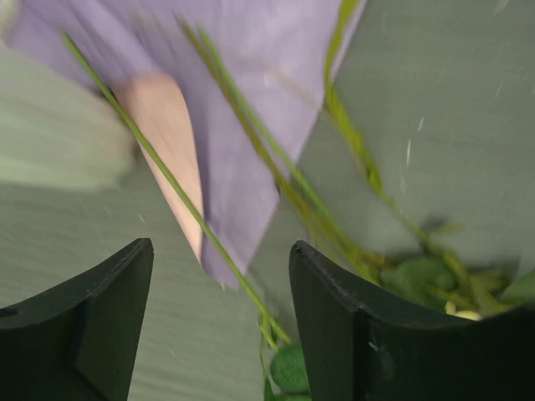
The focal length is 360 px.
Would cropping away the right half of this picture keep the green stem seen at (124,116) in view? yes
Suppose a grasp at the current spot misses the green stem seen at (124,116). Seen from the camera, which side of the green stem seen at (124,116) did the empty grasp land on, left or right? right
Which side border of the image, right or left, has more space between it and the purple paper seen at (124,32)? right
